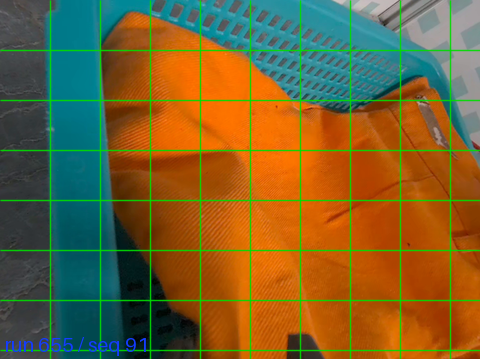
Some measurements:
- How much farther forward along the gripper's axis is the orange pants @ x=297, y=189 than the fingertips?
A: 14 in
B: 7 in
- B: 7 in
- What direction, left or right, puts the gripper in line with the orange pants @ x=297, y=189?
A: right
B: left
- A: right
